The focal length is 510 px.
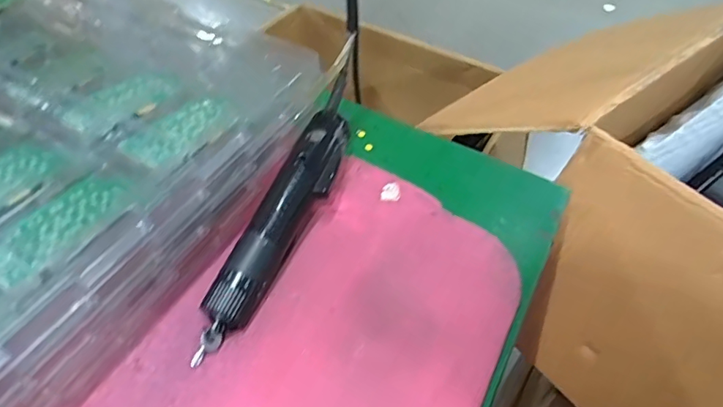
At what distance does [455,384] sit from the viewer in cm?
34.1

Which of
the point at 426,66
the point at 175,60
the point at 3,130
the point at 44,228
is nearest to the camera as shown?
the point at 44,228

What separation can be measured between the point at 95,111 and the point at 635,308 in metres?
0.511

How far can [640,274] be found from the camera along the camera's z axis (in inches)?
19.10

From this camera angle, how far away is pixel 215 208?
38.8cm

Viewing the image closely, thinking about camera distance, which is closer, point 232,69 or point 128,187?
point 128,187

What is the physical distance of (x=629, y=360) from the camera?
0.501m

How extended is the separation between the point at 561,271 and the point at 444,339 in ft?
0.760

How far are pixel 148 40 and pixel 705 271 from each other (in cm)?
53.6

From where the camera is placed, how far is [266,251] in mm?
374

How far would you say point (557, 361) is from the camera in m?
0.551

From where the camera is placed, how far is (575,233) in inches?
20.69

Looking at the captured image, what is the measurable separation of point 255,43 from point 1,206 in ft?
0.738

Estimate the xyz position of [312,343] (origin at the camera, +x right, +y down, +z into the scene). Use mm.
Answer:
(-34, 98, 358)

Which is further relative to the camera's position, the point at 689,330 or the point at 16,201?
the point at 689,330

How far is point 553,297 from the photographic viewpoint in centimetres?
54.7

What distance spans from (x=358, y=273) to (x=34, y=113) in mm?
286

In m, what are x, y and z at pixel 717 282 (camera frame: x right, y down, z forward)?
(0.305, 0.068, 0.440)

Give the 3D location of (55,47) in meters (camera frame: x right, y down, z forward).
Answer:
(-0.278, -0.142, 0.466)

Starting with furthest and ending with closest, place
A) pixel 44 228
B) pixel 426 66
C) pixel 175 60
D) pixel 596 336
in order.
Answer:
pixel 426 66
pixel 596 336
pixel 175 60
pixel 44 228

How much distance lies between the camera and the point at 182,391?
12.92 inches

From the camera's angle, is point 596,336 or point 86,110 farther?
point 596,336

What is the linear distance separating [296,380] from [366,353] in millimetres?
51
